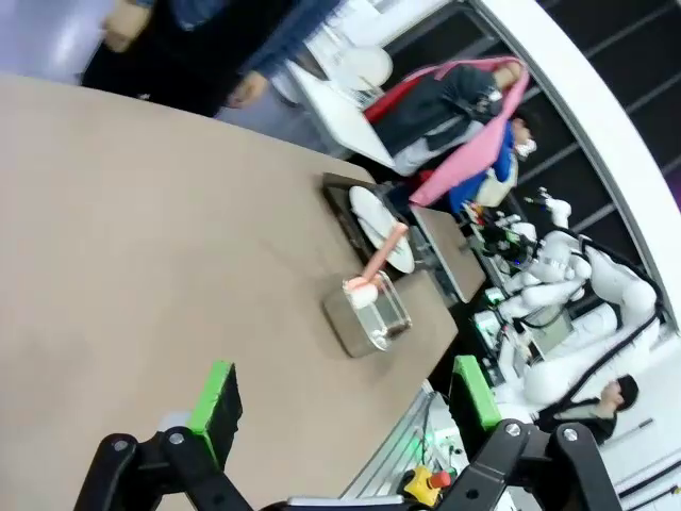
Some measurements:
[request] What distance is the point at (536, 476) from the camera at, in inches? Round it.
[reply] That's 4 in.
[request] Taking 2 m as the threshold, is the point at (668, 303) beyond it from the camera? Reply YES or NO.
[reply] YES
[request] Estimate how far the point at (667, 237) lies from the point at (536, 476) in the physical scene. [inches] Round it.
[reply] I get 193 in.
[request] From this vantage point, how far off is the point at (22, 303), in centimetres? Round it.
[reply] Looks like 23 cm.
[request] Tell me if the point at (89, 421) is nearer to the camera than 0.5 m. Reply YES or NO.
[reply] YES
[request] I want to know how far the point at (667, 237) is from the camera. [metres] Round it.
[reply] Roughly 3.28 m from the viewpoint.
